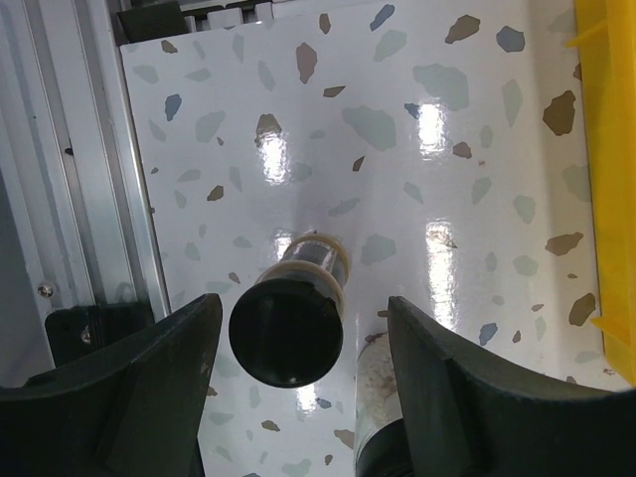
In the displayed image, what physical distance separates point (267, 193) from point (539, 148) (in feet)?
0.511

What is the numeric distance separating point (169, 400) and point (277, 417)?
0.583ft

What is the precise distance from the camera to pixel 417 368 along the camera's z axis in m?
0.105

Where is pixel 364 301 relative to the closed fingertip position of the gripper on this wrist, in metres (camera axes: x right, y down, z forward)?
(0.033, 0.012, 0.090)

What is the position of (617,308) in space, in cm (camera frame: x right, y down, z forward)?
(15.3, 3.5, 19.9)

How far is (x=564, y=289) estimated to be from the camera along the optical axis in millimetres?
226

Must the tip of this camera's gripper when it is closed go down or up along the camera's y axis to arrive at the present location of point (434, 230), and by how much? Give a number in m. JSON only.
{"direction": "up", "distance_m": 0.031}

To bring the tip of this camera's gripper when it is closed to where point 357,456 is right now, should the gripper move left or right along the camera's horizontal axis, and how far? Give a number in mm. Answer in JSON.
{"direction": "right", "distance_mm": 22}

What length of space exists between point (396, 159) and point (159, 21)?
0.160m

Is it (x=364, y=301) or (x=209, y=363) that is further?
(x=364, y=301)

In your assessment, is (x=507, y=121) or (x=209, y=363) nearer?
(x=209, y=363)

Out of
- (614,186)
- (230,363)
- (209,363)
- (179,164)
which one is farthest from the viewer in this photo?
(230,363)

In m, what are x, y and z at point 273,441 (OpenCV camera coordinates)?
(-0.034, 0.136, 0.262)

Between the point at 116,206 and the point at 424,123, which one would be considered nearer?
the point at 424,123

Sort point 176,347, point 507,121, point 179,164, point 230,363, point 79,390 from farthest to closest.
point 230,363
point 179,164
point 507,121
point 176,347
point 79,390

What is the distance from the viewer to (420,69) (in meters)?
0.212

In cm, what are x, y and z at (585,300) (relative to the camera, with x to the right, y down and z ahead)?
(15.4, 3.5, 22.6)

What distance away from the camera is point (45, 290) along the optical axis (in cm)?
25.0

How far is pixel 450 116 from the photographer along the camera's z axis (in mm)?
214

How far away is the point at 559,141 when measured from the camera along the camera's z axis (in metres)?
0.211

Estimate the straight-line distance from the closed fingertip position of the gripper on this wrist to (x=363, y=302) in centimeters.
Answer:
9.7

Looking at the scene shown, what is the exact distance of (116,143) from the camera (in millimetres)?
233

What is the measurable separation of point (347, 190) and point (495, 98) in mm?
95

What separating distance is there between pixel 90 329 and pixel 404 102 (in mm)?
243

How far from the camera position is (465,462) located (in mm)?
72

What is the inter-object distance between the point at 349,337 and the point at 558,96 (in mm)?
181

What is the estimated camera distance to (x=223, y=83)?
223mm
